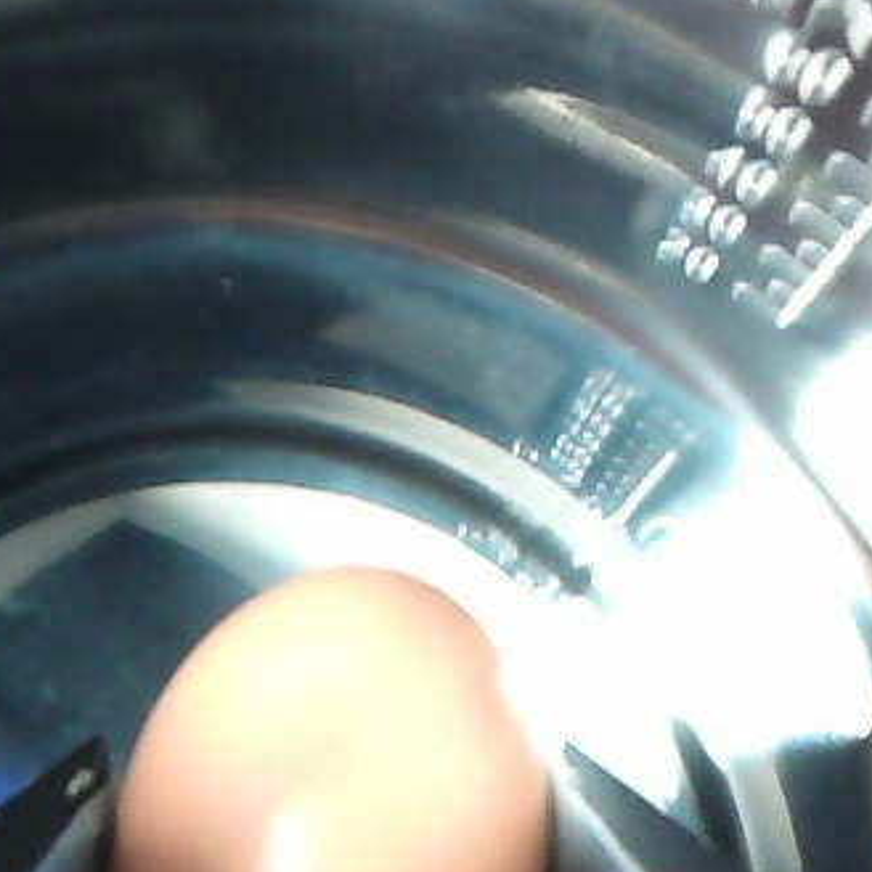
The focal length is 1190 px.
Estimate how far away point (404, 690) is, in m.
0.11
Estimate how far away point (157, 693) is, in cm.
18.6
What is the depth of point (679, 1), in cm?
11.6
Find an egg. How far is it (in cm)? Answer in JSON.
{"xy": [332, 844], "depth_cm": 10.0}
